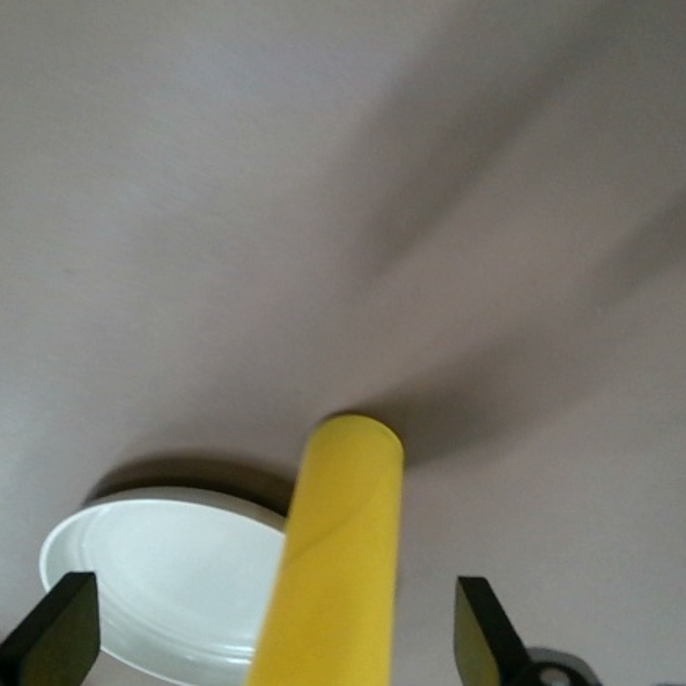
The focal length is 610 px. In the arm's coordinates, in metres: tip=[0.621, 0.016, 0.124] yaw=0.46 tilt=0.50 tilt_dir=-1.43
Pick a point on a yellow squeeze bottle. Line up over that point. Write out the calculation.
Yellow squeeze bottle: pixel (317, 680)
Where the gripper would land: (343, 345)
Error right in the image: about 0.010 m (measured in the arm's xy plane; from this camera angle, the point appears left of the landing spot)
Error up in the image: about -0.039 m
Image right, in the arm's axes = (cos(yaw), sin(yaw)) = (cos(0.46), sin(0.46)) = (0.896, 0.444)
Image up, in the arm's axes = (-sin(yaw), cos(yaw)) = (-0.444, 0.896)
Move = error right * image right + error up * image up = 0.010 * (0.896, 0.444) + (-0.039) * (-0.444, 0.896) = (0.026, -0.031) m
Goal = tip + move = (0.621, 0.016) + (0.026, -0.031) = (0.647, -0.015) m
Length of the move = sqrt(0.026^2 + (-0.031)^2) = 0.040 m
Lined up before the move (within 0.02 m)? 0.040 >= 0.02, so no
